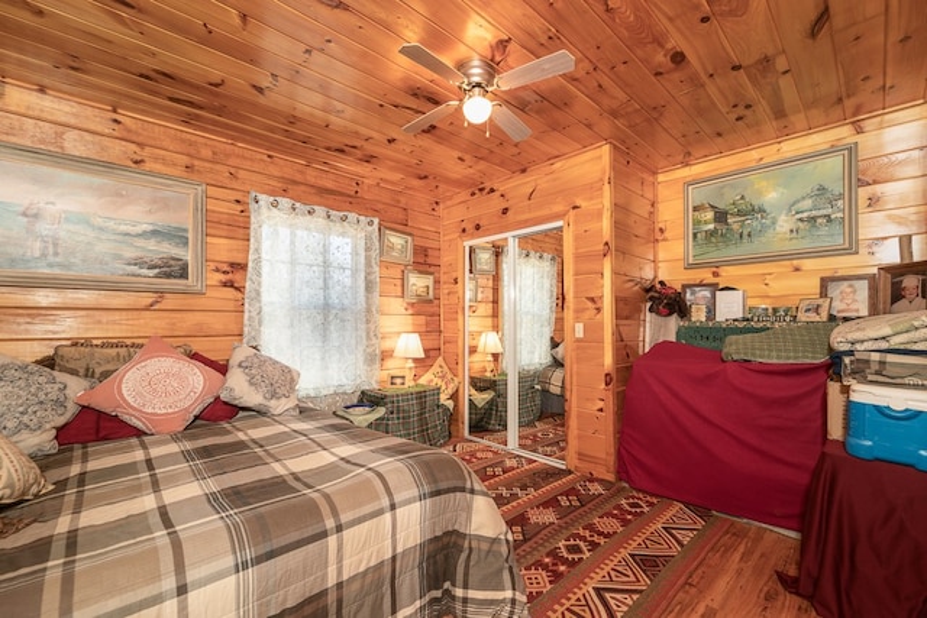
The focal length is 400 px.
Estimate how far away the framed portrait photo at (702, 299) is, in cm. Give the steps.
Opposite edges: (693, 283), (693, 321)
True span ≈ 28.5 cm
Apparent span = 321 - 283 = 38 px
Distance = focal length × true span / apparent span = 400 × 28.5 / 38 = 300.0 cm
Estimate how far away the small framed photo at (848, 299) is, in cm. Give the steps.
Opposite edges: (819, 295), (875, 295)
True span ≈ 34.9 cm
Apparent span = 875 - 819 = 56 px
Distance = focal length × true span / apparent span = 400 × 34.9 / 56 = 249.3 cm
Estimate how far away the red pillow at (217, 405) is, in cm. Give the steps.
Opposite edges: (197, 351), (203, 421)
True span ≈ 36.4 cm
Apparent span = √((203 - 197)² + (421 - 351)²) = 70 px
Distance = focal length × true span / apparent span = 400 × 36.4 / 70 = 208.0 cm
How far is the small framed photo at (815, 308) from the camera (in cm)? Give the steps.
Opposite edges: (796, 310), (829, 309)
True span ≈ 21.0 cm
Apparent span = √((829 - 796)² + (310 - 309)²) = 33 px
Distance = focal length × true span / apparent span = 400 × 21.0 / 33 = 254.5 cm
